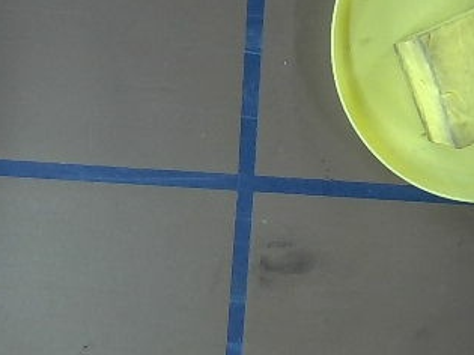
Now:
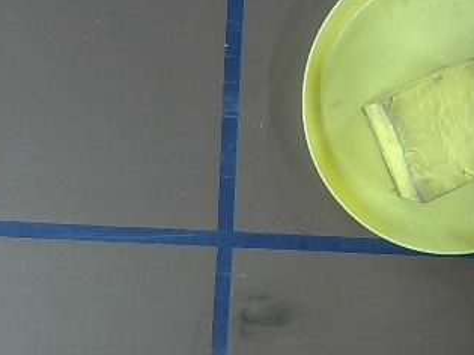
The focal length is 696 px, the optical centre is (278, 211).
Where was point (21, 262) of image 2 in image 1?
[34, 203]
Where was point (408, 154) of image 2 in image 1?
[445, 95]
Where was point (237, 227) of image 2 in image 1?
[258, 171]
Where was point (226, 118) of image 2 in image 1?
[249, 54]
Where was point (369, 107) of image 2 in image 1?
[402, 44]
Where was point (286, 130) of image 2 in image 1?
[312, 68]
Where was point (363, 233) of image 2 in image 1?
[390, 179]
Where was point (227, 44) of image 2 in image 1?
out of view
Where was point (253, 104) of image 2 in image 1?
[278, 40]
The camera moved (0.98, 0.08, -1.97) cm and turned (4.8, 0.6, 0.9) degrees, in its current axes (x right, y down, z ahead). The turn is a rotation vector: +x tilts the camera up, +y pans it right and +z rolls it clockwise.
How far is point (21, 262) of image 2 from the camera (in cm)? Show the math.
Same point in image 1: (34, 203)
Lens distortion: small
Corrected for the turn = (34, 203) rotated by (-4.8, -0.6, -0.9) degrees = (25, 265)
Parallax in x = 25 − 21 = 4 px, too small to triangulate
Depth ≈ 43.7 cm
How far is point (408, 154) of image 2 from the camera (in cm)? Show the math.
Same point in image 1: (445, 95)
Lens distortion: small
Corrected for the turn = (445, 95) rotated by (-4.8, -0.6, -0.9) degrees = (434, 152)
Parallax in x = 434 − 408 = 26 px
Pixels from centre = 434 − 278 = 156 px
Depth = (focal length × move right − pixels from centre × move ahead) / parallax = (696 × 0.98 − 156 × (-1.97)) / 26 = (682.08 − (-307.32)) / 26 = 989.4 / 26 = 38.1 cm
